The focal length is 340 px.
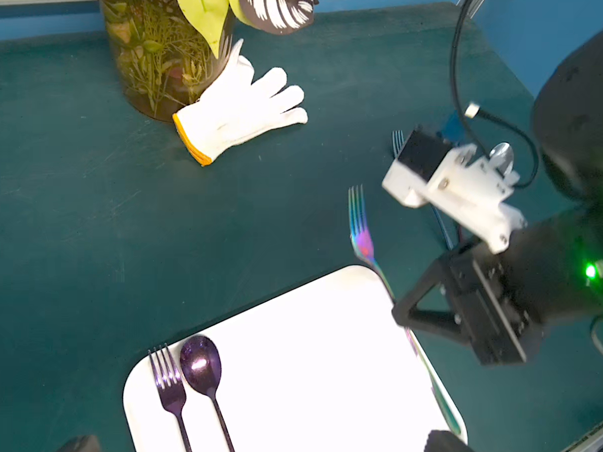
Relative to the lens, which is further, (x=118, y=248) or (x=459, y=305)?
(x=118, y=248)

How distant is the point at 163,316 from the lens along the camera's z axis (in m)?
0.327

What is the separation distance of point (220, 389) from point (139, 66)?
0.341 m

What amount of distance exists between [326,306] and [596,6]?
693 mm

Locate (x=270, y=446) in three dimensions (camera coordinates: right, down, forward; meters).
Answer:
(-0.031, 0.197, 0.308)

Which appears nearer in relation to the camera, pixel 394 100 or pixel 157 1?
pixel 157 1

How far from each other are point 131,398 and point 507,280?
12.24 inches

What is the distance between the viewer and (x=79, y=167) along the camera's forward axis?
36.5 centimetres

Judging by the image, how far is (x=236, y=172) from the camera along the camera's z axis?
42.5cm

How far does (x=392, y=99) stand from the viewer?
1.870ft

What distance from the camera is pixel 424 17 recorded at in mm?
697

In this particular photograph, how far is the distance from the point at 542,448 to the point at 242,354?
0.348 m

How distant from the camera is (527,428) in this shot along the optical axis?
39.8cm

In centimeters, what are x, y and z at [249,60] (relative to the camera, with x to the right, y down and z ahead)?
(-8.3, -23.1, 51.4)

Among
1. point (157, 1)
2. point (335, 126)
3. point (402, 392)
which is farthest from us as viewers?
point (335, 126)

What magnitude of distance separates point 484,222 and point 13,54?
0.552 metres

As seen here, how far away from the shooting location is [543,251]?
0.687 feet

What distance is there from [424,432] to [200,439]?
0.231 meters

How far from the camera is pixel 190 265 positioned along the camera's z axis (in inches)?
14.05

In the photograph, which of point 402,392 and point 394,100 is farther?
point 394,100

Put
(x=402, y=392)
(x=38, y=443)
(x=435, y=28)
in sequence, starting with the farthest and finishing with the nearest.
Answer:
1. (x=435, y=28)
2. (x=402, y=392)
3. (x=38, y=443)

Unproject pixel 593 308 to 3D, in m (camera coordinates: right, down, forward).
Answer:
(0.148, 0.040, 0.190)

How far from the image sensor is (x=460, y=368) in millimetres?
404
